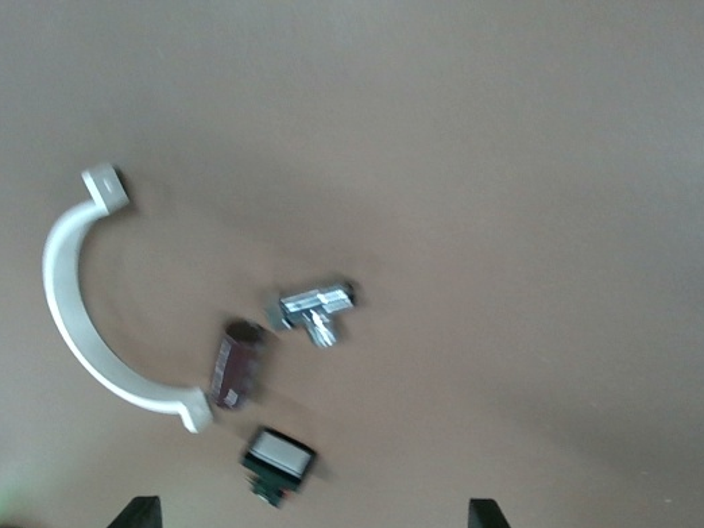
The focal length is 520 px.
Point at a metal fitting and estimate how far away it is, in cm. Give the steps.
Pixel: (316, 309)
Edge pixels: (308, 290), (320, 346)
Apparent size = sqrt((320 - 308)**2 + (346 - 290)**2) = 57 px
Real size ~ 3.8 cm
Depth = focal length * real size / apparent size = 520 * 3.8 / 57 = 34.7 cm
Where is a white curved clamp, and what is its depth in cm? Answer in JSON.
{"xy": [81, 318], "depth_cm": 41.2}
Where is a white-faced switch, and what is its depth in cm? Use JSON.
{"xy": [275, 461], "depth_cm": 38.8}
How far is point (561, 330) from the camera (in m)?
0.314
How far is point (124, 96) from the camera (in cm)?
33.1
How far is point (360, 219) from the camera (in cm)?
32.1
